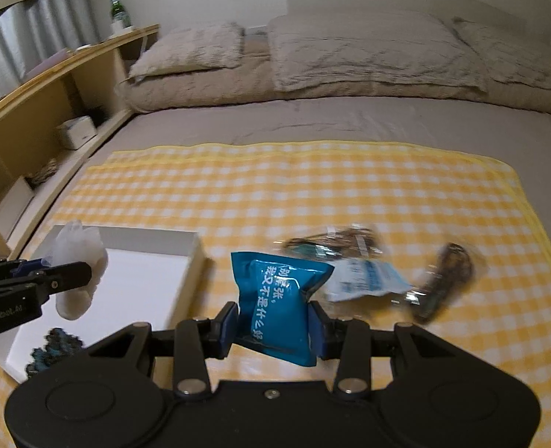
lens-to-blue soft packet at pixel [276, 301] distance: 13.5 cm
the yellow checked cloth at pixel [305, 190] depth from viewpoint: 44.2 cm
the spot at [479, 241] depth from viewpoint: 31.6 cm
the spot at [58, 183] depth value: 53.9 cm
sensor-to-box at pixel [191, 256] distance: 31.6 cm
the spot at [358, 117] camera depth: 60.7 cm
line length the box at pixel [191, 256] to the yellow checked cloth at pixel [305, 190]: 21.6 cm
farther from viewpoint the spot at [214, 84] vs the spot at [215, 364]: The spot at [214, 84]
